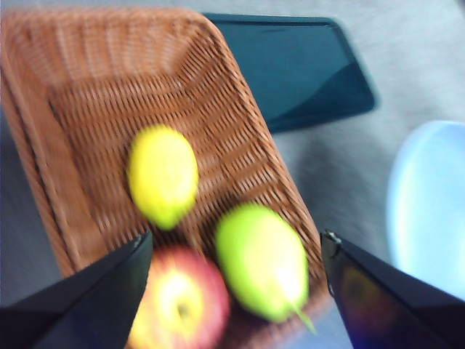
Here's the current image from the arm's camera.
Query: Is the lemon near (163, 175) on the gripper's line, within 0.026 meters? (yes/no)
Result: no
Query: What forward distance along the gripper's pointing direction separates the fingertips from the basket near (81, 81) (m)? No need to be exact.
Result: about 0.21 meters
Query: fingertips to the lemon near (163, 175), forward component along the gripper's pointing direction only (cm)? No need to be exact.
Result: about 13 centimeters
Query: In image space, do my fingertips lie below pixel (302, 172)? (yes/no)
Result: yes
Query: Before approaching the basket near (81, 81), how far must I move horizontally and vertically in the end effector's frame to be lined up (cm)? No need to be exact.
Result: 14 centimeters to the left; 5 centimeters up
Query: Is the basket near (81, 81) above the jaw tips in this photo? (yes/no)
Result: yes
